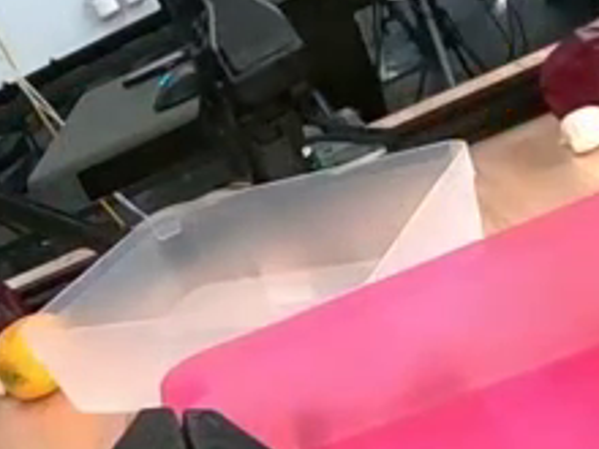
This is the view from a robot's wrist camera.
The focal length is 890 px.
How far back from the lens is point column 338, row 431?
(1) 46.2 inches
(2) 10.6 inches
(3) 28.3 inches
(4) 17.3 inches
4
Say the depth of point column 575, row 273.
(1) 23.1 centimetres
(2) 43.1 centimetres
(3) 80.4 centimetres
2
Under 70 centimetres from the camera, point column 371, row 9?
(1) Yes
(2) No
2
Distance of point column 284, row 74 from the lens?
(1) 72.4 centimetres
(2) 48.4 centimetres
1
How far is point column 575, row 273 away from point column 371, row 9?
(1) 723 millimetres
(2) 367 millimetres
1
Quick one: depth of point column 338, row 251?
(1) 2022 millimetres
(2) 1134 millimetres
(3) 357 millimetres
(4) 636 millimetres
4
